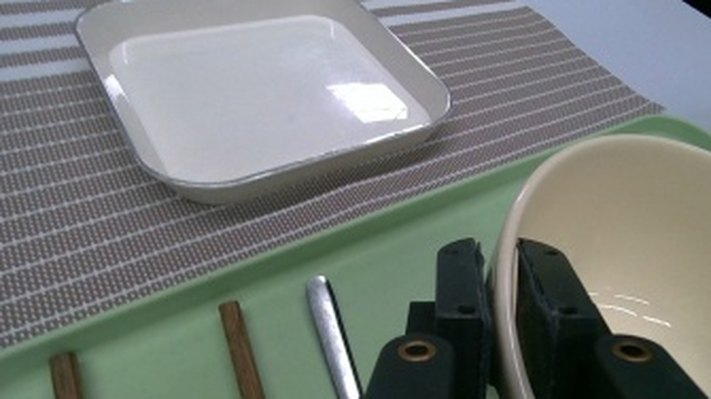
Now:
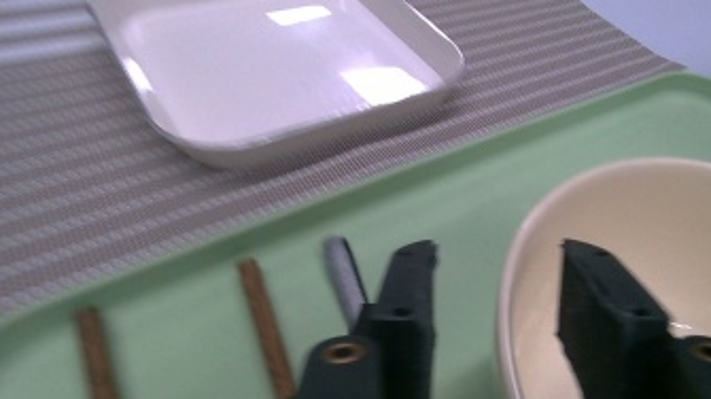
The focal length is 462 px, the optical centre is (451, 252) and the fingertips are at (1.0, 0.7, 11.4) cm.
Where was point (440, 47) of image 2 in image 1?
[427, 83]
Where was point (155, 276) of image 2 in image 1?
[137, 320]
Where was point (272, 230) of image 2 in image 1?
[256, 270]
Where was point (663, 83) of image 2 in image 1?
[643, 125]
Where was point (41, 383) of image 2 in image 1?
out of view
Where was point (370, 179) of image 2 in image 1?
[356, 219]
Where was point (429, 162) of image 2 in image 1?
[415, 202]
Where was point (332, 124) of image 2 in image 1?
[318, 160]
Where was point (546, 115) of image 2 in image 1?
[530, 155]
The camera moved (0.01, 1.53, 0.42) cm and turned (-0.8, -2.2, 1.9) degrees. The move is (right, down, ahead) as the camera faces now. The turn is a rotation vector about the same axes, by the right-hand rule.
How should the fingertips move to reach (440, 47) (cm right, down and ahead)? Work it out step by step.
In image 1: (427, 83)
Lens distortion: small
Corrected for the turn = (427, 83) rotated by (0.8, 2.2, -1.9) degrees = (439, 77)
Shift in y = 77 - 47 = 30 px
Pixels from centre = 77 - 252 = -175 px
Depth = (focal length × move down - pixels from centre × move ahead) / shift = (462 × 1.53 - (-175) × 0.42) / 30 = (706.86 - (-73.5)) / 30 = 780.36 / 30 = 26.0 cm
Right of the camera = (x - centre x) × depth / focal length = (440 - 451) × 26.0 / 462 = -0.6 cm
Down from the camera = (y - centre y) × depth / focal length = (47 - 252) × 26.0 / 462 = -11.5 cm
From the fingertips = (right, down, depth) - fingertips = (-0.6, -11.5, 26.0) - (1.0, 0.7, 11.4) = (-1.6, -12.2, 14.6) cm
Between the fingers? no
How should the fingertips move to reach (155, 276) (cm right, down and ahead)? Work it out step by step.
In image 1: (137, 320)
Lens distortion: small
Corrected for the turn = (137, 320) rotated by (0.8, 2.2, -1.9) degrees = (165, 322)
Shift in y = 322 - 276 = 46 px
Pixels from centre = 322 - 252 = 70 px
Depth = (focal length × move down - pixels from centre × move ahead) / shift = (462 × 1.53 - 70 × 0.42) / 46 = (706.86 - 29.4) / 46 = 677.46 / 46 = 14.7 cm
Right of the camera = (x - centre x) × depth / focal length = (155 - 451) × 14.7 / 462 = -9.4 cm
Down from the camera = (y - centre y) × depth / focal length = (276 - 252) × 14.7 / 462 = 0.8 cm
From the fingertips = (right, down, depth) - fingertips = (-9.4, 0.8, 14.7) - (1.0, 0.7, 11.4) = (-10.4, 0.1, 3.3) cm
Between the fingers? no
